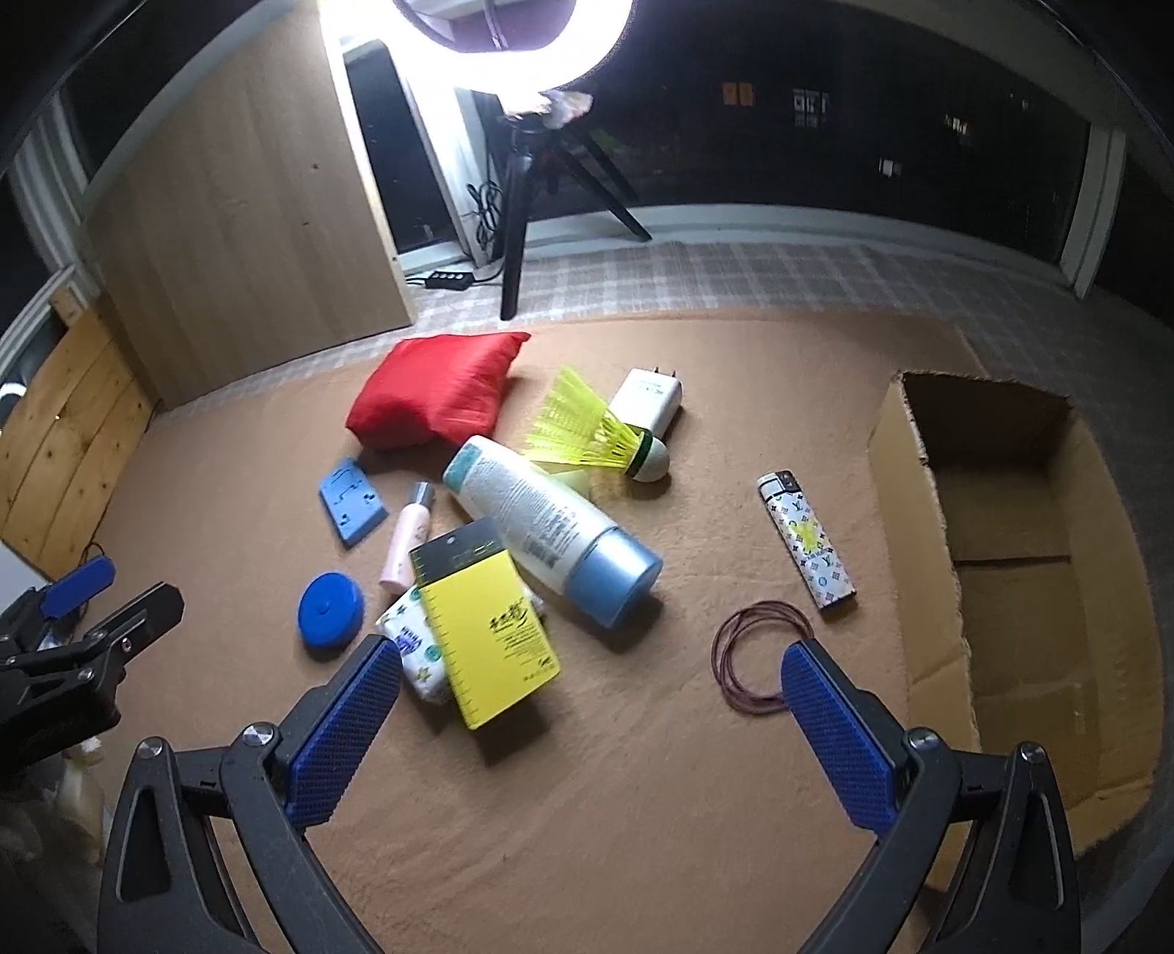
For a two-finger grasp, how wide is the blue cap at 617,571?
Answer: 3.3 cm.
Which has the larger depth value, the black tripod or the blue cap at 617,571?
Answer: The black tripod.
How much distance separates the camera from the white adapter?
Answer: 26.5 cm.
